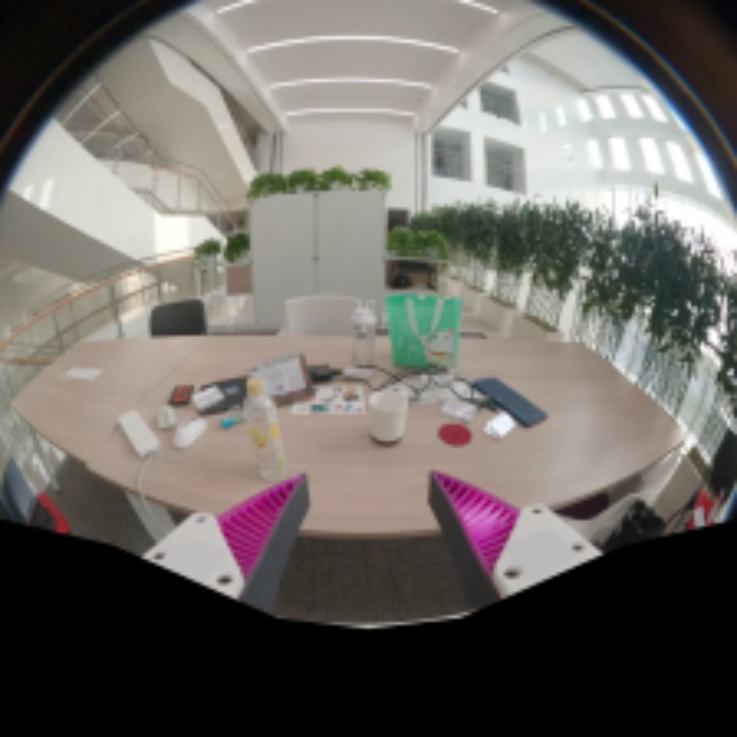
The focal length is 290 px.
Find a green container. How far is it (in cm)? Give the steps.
Position in the image: (432, 340)
Opposite edges: (389, 330), (458, 330)
Span in the image = 458 - 389 = 69 px
Actual span ≈ 24.4 cm
Distance = focal length × actual span / span in the image = 290 × 24.4 / 69 = 102.6 cm
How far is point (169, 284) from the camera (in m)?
4.657
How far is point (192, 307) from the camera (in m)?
1.648
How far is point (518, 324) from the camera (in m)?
3.226
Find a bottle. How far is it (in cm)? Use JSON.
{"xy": [261, 419], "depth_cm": 48.0}
